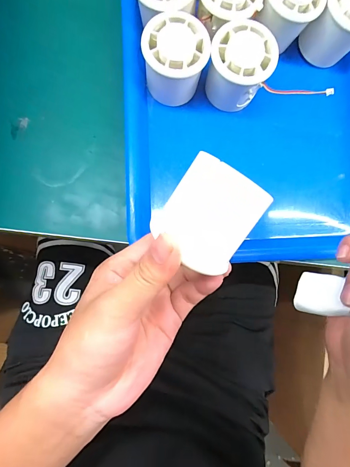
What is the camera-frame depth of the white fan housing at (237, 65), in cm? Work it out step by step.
Opposite edges: (241, 19), (241, 110)
True size across the line of sight ≈ 8.4 cm
Size in pixels = 110 - 19 = 91 px
Focal length ≈ 290 px
Depth = focal length · true size / size in pixels = 290 · 8.4 / 91 = 26.8 cm
